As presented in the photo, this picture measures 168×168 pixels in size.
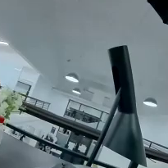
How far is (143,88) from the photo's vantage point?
17.625 ft

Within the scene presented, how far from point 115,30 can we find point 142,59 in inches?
53.44

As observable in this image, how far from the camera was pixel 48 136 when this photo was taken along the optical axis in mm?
7708

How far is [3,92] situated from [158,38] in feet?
11.74

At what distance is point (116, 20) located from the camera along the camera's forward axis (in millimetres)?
2979

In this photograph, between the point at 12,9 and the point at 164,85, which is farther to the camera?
the point at 164,85

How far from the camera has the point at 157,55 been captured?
3452 millimetres

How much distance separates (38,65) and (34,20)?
6.754 feet

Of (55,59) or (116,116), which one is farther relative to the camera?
(55,59)

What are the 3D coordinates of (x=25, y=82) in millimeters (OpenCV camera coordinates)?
(-2790, -129, 5568)

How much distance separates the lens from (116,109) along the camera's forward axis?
11.54 inches

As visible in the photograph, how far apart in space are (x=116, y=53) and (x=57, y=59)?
551.0cm

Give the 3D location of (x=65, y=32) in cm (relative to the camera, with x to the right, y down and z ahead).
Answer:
(-56.5, -164.9, 380.7)

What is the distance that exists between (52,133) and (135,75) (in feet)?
21.12

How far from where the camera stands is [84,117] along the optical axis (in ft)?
24.05

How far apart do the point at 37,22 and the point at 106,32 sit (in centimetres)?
197.1

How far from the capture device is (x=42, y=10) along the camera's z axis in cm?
311.0

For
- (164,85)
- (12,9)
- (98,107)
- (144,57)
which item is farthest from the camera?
(98,107)

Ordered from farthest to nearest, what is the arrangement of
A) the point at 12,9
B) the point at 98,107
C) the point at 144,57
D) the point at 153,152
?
1. the point at 98,107
2. the point at 144,57
3. the point at 12,9
4. the point at 153,152

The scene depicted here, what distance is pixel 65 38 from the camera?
4077mm

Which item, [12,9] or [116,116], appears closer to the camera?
[116,116]

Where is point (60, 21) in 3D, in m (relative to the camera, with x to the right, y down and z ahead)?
(-0.649, -1.834, 3.434)

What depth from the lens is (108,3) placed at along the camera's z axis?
2.60 metres
